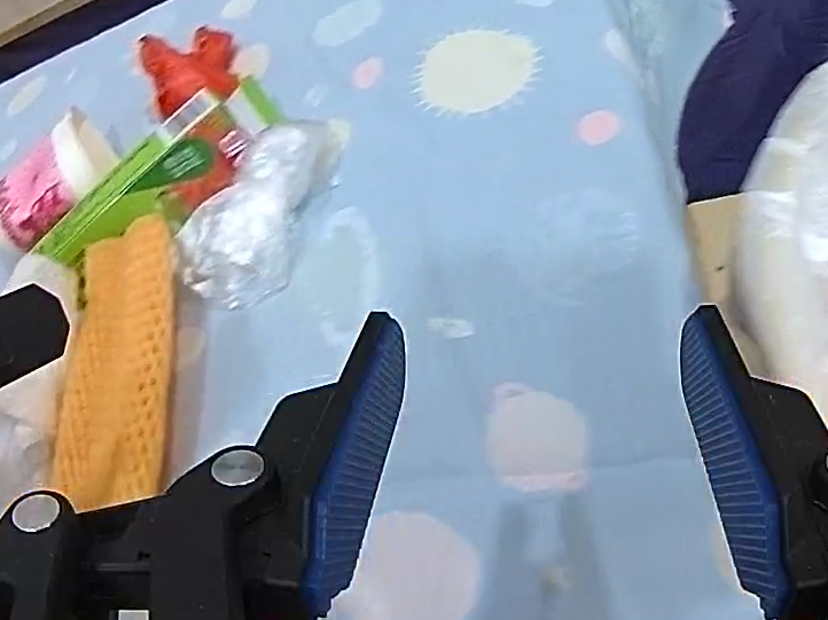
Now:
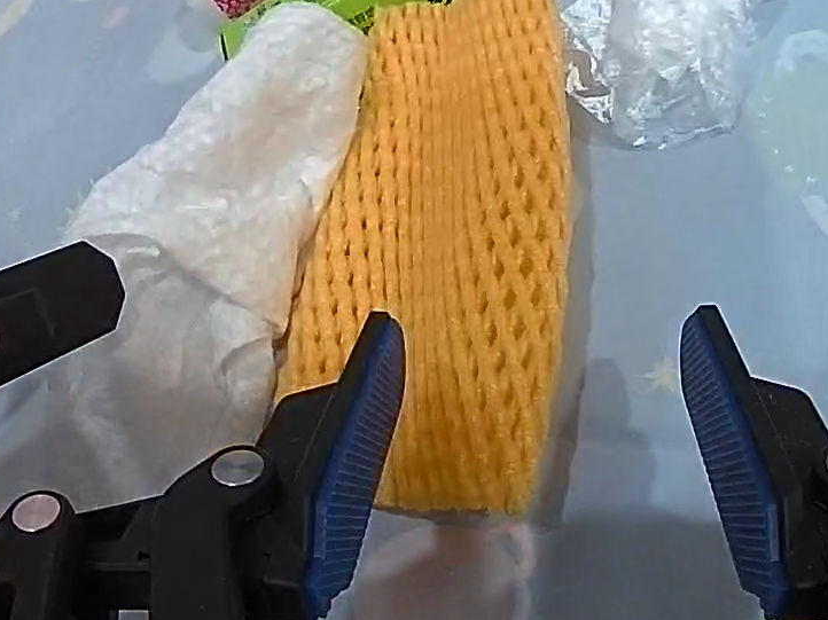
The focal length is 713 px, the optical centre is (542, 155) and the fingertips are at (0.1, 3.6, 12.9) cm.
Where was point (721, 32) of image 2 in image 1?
[269, 228]
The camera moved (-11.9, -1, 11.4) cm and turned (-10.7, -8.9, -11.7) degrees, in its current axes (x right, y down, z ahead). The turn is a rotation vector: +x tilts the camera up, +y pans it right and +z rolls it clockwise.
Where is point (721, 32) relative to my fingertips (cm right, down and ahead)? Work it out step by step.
Same point in image 1: (269, 228)
Lens distortion: too large to triangulate
Estimated depth ≈ 19.2 cm
Right of the camera ≈ 5.0 cm
Down from the camera ≈ -3.4 cm
From the fingertips = (right, down, depth) - fingertips = (5.0, -3.4, 19.2) - (0.1, 3.6, 12.9) = (4.9, -7.0, 6.3) cm
If I closed now, would that point be between the fingertips? no
